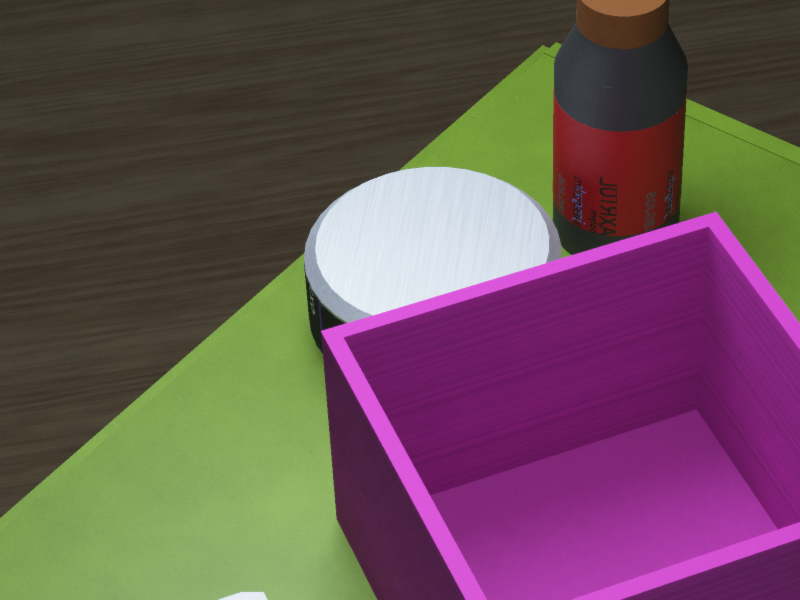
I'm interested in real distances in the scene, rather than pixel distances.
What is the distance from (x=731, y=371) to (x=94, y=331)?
1.721 meters

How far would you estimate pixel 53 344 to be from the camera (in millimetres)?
2418

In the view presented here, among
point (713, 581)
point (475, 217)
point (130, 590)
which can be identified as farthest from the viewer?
point (475, 217)

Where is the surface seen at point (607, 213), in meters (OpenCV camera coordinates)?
(0.070, -0.029, 0.832)

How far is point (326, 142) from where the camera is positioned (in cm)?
262.5

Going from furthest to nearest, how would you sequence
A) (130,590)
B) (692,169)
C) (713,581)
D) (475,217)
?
1. (692,169)
2. (475,217)
3. (130,590)
4. (713,581)

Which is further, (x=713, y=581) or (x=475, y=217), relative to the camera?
(x=475, y=217)

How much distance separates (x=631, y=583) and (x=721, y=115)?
30.4cm

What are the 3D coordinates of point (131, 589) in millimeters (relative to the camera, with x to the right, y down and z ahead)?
(-82, 89, 753)

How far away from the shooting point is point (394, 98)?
8.773 feet

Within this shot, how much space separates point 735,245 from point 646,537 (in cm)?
9.5

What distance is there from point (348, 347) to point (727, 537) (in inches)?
5.43

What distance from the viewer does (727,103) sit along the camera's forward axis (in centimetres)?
264.7

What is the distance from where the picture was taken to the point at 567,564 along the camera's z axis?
2.461 ft

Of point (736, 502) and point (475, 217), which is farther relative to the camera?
point (475, 217)

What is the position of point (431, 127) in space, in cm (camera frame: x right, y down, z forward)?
(3.4, -18.5, 263.6)

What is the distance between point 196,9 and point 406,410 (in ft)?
6.907

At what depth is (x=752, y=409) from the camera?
0.749 meters

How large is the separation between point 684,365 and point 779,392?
0.058m

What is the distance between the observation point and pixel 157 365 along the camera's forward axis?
2.392 meters

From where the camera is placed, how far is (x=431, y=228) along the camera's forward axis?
81.5 centimetres

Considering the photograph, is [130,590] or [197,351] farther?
[197,351]

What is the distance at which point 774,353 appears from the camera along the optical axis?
0.720 meters
